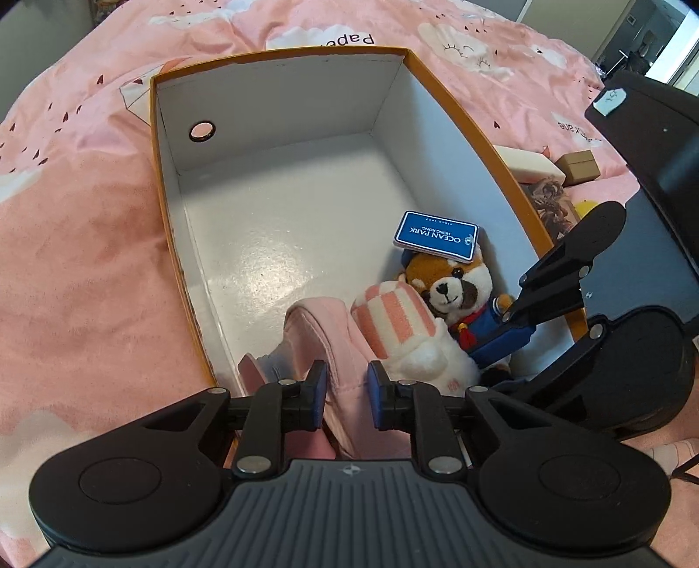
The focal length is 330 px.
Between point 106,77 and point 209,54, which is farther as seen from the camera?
point 209,54

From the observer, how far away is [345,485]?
5.5cm

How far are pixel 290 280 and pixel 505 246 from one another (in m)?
0.170

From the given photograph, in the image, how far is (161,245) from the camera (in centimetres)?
21.7

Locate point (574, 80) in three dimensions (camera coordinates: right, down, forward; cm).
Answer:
(67.5, -63.2, 64.0)

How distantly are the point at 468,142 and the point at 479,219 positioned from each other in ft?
0.206

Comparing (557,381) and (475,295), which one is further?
(475,295)

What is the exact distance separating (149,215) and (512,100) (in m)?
0.558

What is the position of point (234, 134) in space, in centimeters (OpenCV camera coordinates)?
(-10.1, -13.9, 25.4)

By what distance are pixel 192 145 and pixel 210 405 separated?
241mm

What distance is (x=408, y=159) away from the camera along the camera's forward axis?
11.66 inches

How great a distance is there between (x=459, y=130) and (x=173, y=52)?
390 millimetres

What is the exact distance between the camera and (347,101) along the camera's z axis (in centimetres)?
27.2

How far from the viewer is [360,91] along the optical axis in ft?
0.867

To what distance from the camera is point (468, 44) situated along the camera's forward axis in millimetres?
500

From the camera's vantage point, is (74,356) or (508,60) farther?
(508,60)

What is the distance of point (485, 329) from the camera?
0.225 m

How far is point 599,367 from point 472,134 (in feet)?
0.617

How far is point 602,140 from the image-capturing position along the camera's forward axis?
0.509 meters

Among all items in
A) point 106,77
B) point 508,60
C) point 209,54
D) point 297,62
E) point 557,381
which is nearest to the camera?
point 557,381

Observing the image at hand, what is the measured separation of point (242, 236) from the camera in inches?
10.19

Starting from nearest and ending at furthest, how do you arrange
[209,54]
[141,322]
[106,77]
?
1. [141,322]
2. [106,77]
3. [209,54]

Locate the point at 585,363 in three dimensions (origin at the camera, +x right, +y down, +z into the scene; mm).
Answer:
(108, 33, 117)
